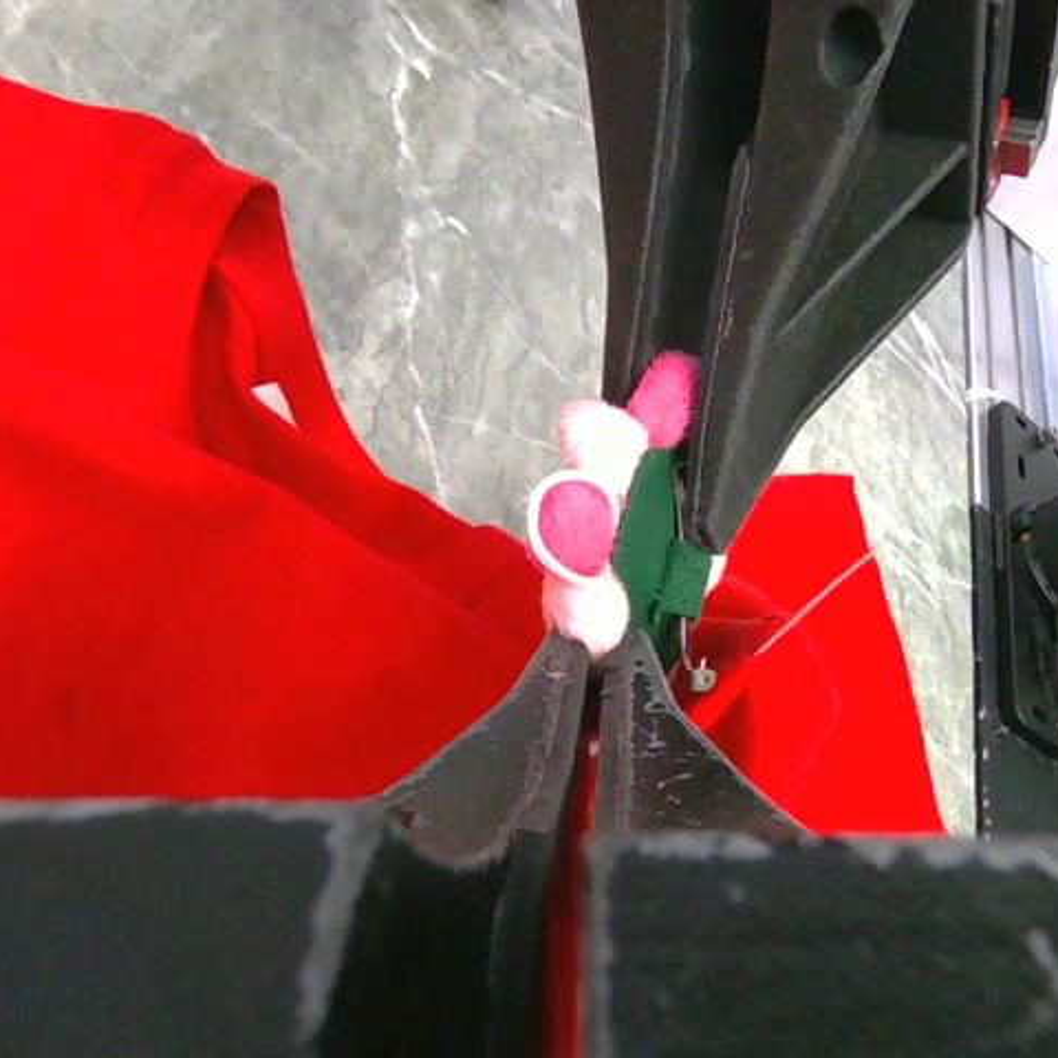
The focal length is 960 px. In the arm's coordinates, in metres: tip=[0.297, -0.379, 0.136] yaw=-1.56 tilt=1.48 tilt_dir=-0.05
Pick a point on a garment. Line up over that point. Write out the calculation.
Garment: pixel (87, 585)
Where the gripper would land: (353, 819)
Error right in the picture: about -0.072 m
Error up in the picture: about 0.040 m
Picture right, in the arm's axes = (cos(yaw), sin(yaw)) = (cos(-1.56), sin(-1.56)) = (0.011, -1.000)
Picture up, in the arm's axes = (-sin(yaw), cos(yaw)) = (1.000, 0.011)
Move = error right * picture right + error up * picture up = -0.072 * (0.011, -1.000) + 0.040 * (1.000, 0.011) = (0.039, 0.072) m
Target = tip + move = (0.297, -0.379) + (0.039, 0.072) = (0.336, -0.307) m
Distance to move = sqrt(0.039^2 + 0.072^2) = 0.082 m
Lined up before the move (within 0.02 m)? 0.082 >= 0.02, so no
